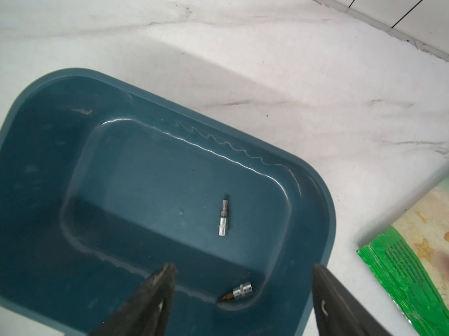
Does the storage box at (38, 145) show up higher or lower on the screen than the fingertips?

In the image, the storage box at (38, 145) appears higher than the fingertips.

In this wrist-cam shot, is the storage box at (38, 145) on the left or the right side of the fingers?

The storage box at (38, 145) is positioned to the gripper's left.

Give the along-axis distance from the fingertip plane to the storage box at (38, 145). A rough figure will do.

The forward offset of the storage box at (38, 145) from the gripper's fingertips along the gripper's pointing direction is 8 centimeters.

